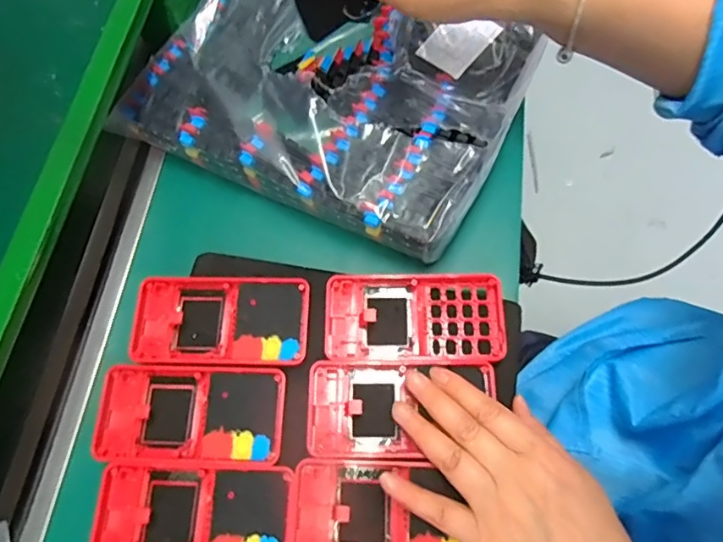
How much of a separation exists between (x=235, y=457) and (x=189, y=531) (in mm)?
54

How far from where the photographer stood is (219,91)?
40.5 centimetres

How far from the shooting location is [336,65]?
0.436 meters

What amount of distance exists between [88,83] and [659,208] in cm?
130.6

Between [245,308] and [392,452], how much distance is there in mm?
141

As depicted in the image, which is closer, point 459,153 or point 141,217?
point 459,153

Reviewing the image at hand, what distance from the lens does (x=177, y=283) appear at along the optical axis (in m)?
0.388

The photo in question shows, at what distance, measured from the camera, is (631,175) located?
1279 millimetres

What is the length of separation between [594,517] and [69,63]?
43.7 cm

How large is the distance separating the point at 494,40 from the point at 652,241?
1099 mm

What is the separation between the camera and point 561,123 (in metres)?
1.262

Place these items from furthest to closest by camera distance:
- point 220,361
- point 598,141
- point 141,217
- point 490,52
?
1. point 598,141
2. point 141,217
3. point 490,52
4. point 220,361

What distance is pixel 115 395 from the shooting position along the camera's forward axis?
0.363 m

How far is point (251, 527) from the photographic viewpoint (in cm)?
32.8

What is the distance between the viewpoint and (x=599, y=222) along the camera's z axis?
1331 millimetres

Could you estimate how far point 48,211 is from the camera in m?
0.317

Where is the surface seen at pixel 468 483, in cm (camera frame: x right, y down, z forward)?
(6.3, 12.4, 30.9)

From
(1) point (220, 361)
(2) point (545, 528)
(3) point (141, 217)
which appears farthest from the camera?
(3) point (141, 217)

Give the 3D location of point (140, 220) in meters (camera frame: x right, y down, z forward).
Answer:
(-0.186, -0.043, 0.447)

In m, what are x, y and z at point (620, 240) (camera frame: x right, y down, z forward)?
(0.652, -0.078, 1.331)

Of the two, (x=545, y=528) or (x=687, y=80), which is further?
(x=687, y=80)

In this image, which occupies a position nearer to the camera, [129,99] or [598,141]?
[129,99]

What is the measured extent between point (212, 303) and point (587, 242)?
1.175 metres
